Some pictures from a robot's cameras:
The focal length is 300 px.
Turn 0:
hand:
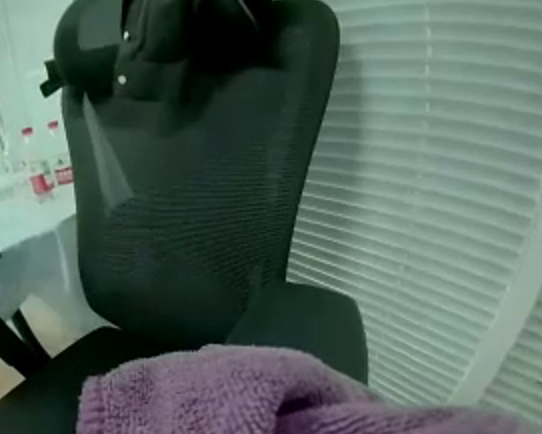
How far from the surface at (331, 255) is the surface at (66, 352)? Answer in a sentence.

Measured in 3D, the distance from the surface at (66, 352) to the surface at (331, 255) is 592 mm.

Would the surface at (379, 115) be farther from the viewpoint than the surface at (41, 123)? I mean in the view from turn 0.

Nope

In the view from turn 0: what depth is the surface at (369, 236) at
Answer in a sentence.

From the lens, the surface at (369, 236) is about 493 mm away.

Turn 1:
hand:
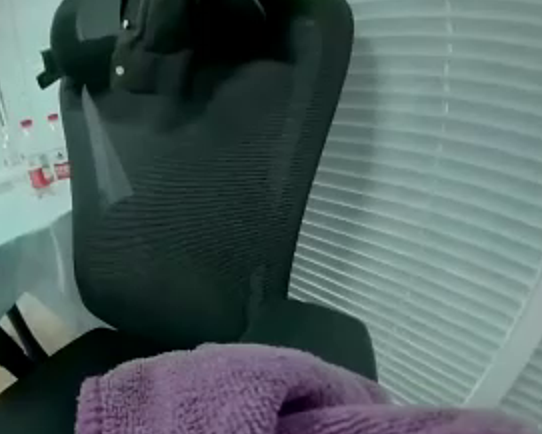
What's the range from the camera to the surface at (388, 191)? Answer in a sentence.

From the lens, the surface at (388, 191) is about 433 mm away.

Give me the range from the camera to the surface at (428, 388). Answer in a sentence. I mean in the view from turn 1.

The z-distance from the camera to the surface at (428, 388) is 435 mm.

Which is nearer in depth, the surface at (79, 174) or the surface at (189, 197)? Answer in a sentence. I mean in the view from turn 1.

Comparing the surface at (79, 174) and the surface at (189, 197), the smaller distance from the camera belongs to the surface at (189, 197).

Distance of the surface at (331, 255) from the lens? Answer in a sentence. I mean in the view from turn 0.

The camera is separated from the surface at (331, 255) by 544 mm.

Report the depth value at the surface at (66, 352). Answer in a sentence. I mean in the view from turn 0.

From where the picture was taken, the surface at (66, 352) is about 511 mm away.

